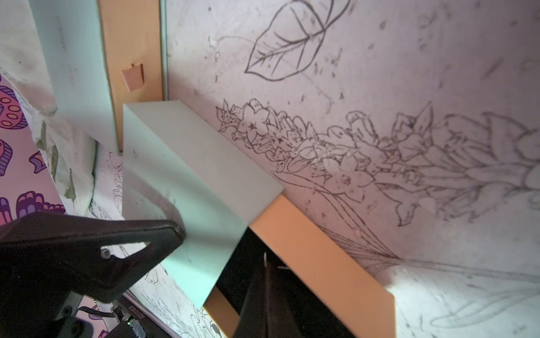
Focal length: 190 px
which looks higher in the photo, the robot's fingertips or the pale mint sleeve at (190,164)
the pale mint sleeve at (190,164)
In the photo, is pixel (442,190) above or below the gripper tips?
above
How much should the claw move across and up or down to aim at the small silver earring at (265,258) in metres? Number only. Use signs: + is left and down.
+0.001, -0.007
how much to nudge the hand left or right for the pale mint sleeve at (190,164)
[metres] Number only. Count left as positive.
+0.036
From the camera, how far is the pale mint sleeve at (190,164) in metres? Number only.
0.089
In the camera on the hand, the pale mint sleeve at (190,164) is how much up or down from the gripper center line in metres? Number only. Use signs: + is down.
-0.049
